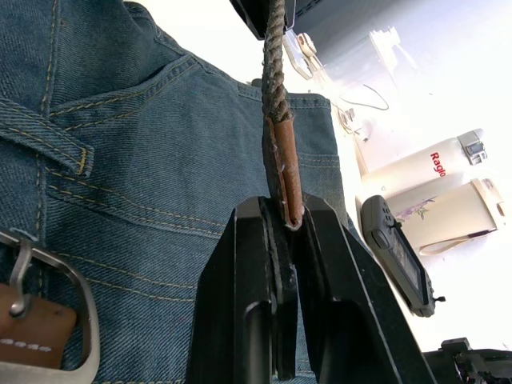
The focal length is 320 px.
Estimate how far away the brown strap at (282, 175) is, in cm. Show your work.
Real span ≈ 2.3 cm
Opposite edges: (276, 124), (288, 226)
Span in the image = sqrt((288 - 276)^2 + (226 - 124)^2) = 103 px
Distance = focal length * real span / span in the image = 320 * 2.3 / 103 = 7.1 cm
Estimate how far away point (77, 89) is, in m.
0.138
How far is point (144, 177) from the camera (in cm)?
15.9
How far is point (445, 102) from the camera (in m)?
0.653
